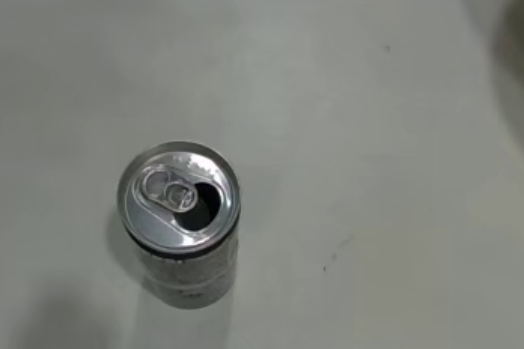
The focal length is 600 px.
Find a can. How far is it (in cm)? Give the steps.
Pixel: (182, 215)
Edge pixels: (124, 224), (237, 224)
Apparent span = 237 − 124 = 113 px
Physical span ≈ 4.6 cm
Distance from the camera = focal length × physical span ÷ apparent span = 600 × 4.6 ÷ 113 = 24.4 cm
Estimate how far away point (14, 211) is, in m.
0.340
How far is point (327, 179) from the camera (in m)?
0.371
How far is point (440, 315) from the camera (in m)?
0.347
